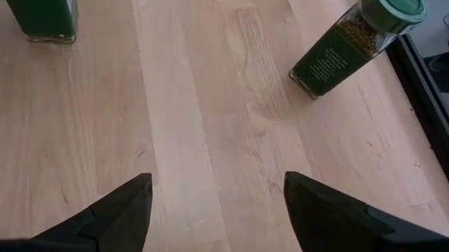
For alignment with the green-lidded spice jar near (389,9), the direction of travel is right.
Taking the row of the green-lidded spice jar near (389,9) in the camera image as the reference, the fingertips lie below it.
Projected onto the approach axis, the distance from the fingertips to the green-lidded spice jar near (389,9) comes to 0.11 m.
